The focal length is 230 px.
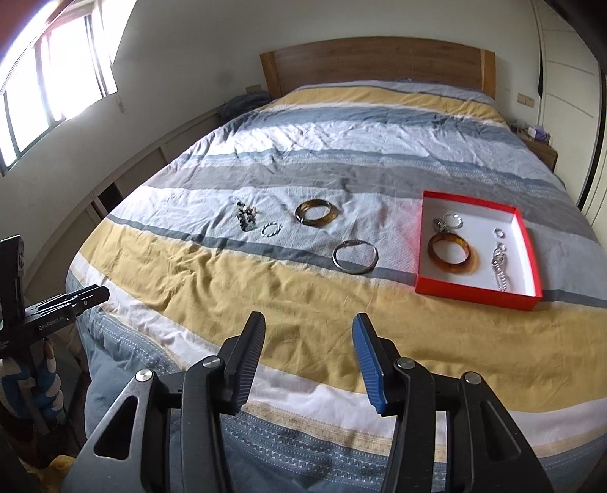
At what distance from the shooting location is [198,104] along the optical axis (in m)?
1.502

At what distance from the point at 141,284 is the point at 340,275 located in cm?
40.9

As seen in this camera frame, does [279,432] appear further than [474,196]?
No

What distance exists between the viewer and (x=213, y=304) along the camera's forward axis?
1.112 feet

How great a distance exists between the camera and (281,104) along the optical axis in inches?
50.67

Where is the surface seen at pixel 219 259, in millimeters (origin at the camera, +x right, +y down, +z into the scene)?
(-166, 3, 412)

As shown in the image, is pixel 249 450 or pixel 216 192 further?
pixel 216 192

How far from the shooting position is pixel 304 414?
0.212m

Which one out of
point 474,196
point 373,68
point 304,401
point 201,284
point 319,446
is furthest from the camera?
point 373,68

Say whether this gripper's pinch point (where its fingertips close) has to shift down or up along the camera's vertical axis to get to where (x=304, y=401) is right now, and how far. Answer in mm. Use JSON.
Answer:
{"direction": "down", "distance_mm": 123}

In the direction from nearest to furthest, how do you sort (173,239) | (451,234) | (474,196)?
(451,234)
(474,196)
(173,239)

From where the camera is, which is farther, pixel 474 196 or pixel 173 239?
pixel 173 239

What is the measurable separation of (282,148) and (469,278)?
703 millimetres

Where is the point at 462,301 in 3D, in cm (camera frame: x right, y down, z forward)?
(21.2, 5.9, 27.0)

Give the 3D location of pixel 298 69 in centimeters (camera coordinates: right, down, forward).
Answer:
(-8.4, -152.6, 143.5)

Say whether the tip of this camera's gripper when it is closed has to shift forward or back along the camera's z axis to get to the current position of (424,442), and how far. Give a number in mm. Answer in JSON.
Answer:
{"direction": "back", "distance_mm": 89}

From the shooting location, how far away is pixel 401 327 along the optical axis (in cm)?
26.7

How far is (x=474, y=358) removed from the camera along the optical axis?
212mm

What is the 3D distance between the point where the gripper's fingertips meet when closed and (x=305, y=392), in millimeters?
162

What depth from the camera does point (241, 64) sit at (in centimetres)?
153.4

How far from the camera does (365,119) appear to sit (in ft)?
2.870

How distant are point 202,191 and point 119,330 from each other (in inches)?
18.16

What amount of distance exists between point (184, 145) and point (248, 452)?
6.516 ft

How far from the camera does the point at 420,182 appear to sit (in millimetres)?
473

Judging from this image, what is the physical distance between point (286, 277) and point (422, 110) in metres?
1.174

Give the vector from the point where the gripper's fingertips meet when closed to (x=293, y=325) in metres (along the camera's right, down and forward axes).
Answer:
(-0.021, 0.049, 0.164)

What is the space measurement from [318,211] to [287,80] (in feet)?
5.813
